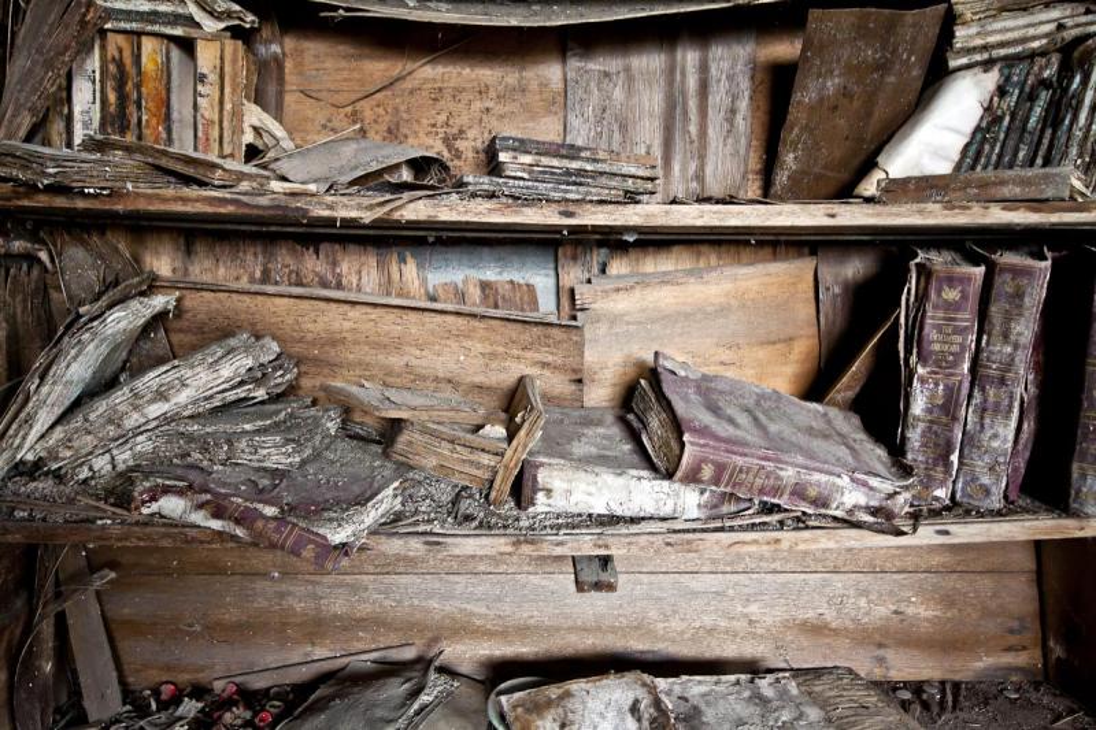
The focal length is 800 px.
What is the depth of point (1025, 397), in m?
0.761
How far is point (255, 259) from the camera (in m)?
0.878
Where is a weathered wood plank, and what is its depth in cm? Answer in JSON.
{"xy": [581, 627], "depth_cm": 100.1}
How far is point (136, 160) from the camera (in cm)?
68.7
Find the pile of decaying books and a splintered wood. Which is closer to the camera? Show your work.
Pile of decaying books: pixel (565, 171), depth: about 73.3 cm
Splintered wood: pixel (387, 340), depth: about 86.1 cm
Depths: 73.3 < 86.1
Answer: pile of decaying books
